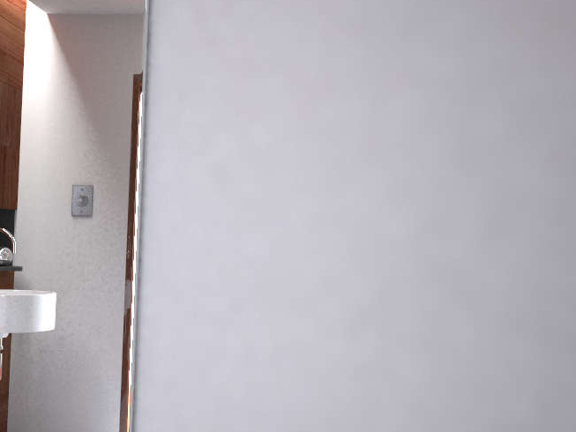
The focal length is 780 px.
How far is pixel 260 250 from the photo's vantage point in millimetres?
1468

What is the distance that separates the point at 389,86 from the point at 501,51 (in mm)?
212

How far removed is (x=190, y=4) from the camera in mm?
1506

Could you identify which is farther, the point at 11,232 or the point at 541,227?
the point at 11,232

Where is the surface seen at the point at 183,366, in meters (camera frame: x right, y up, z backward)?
(-0.20, -0.28, -1.47)

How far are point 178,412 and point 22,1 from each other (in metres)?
0.85

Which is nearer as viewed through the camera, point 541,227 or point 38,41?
point 541,227

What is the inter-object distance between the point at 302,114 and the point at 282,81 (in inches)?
2.9

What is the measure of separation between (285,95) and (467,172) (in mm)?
368

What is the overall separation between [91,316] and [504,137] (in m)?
0.84

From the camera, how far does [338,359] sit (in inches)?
56.8

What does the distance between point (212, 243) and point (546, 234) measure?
2.01 feet

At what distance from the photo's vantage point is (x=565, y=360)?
1397 millimetres

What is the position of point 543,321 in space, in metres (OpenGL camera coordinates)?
(0.46, -0.19, -1.40)

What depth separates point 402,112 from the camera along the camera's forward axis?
1.45m

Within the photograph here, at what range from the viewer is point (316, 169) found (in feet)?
4.80

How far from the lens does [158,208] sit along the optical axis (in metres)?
1.49

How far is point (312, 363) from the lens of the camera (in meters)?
1.45

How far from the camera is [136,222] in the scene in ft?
4.84

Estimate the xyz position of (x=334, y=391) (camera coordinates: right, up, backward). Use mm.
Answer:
(86, -323, -1440)
